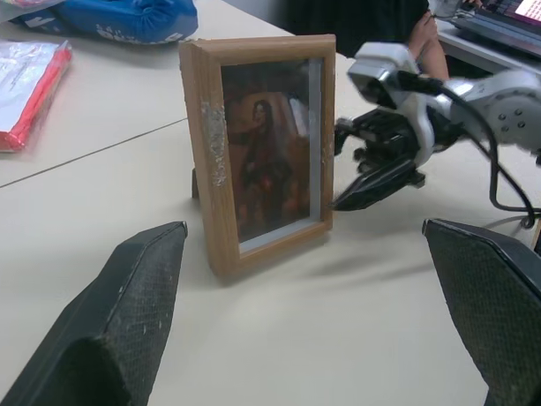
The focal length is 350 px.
Give me the range from the camera to the spot at pixel (376, 58). Measure in mm. No need to be exact. Answer: 270
Tell me the distance from the viewpoint to the spot at pixel (434, 28). Measure in mm. No need to be exact. Answer: 923
If you measured from the camera, would the spot at pixel (131, 315) or the spot at pixel (9, 60) be closer? Answer: spot at pixel (131, 315)
Of the spot at pixel (219, 63) and the spot at pixel (359, 178), which lies nearer to the camera? Answer: spot at pixel (219, 63)
From where this photo was taken, how far away is the spot at pixel (428, 22) (mm)? No need to be exact. Answer: 915
I'm wondering how far the spot at pixel (428, 22) is from the spot at pixel (131, 315). Measure in mm. No need to be exact. Answer: 1079
